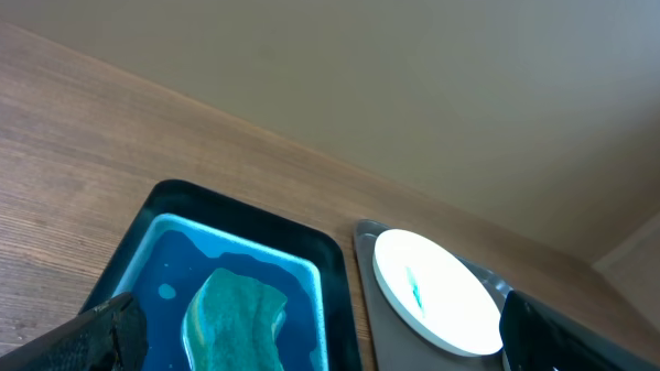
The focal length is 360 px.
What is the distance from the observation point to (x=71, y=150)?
0.34 m

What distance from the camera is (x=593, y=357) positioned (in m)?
0.06

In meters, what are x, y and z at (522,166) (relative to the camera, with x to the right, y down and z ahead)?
(0.398, -0.039, 0.742)

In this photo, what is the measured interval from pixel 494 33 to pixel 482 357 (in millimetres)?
483

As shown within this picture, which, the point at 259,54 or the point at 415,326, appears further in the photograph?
the point at 259,54

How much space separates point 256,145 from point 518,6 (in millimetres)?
464

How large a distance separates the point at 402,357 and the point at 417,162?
427 millimetres

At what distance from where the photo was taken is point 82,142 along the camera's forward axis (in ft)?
1.18

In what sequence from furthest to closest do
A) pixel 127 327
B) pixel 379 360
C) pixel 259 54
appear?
pixel 259 54, pixel 379 360, pixel 127 327

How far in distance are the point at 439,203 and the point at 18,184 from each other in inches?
26.26

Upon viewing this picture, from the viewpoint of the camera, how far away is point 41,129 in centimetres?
34.3

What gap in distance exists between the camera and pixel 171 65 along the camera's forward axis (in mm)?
538

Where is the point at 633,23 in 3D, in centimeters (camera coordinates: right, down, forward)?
(50.4, -27.0, 59.8)

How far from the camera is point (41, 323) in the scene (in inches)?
8.40

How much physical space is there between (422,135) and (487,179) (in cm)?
19.4

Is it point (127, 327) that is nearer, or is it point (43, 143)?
point (127, 327)

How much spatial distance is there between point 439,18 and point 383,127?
0.20 meters

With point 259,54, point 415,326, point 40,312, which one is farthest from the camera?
point 259,54

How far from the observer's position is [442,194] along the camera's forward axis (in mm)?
755

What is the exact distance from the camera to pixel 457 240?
63.6 centimetres

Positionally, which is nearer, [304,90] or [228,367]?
[228,367]

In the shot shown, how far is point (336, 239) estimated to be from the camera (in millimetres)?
450

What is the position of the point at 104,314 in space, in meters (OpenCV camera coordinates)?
(-0.051, 0.029, 0.079)
